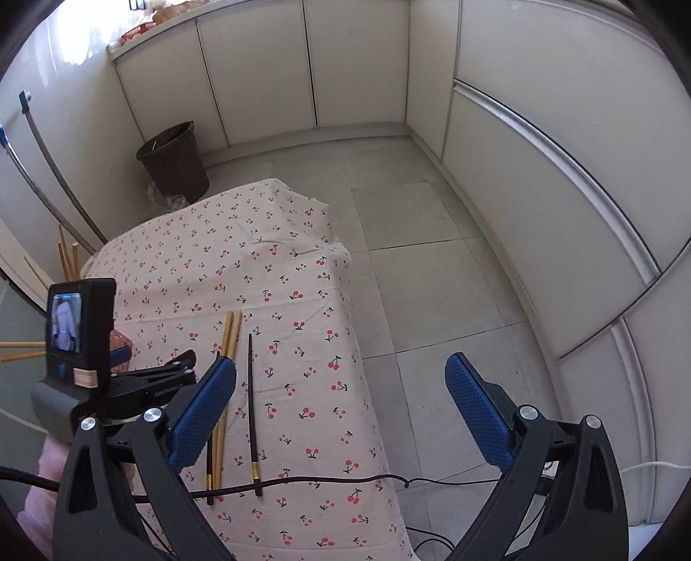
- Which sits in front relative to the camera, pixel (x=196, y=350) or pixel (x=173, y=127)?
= pixel (x=196, y=350)
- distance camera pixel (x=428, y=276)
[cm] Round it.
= 67
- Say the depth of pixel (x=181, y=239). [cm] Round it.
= 42
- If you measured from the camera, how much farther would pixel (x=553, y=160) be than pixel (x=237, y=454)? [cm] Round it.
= 10
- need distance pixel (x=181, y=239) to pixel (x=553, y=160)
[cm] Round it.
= 72
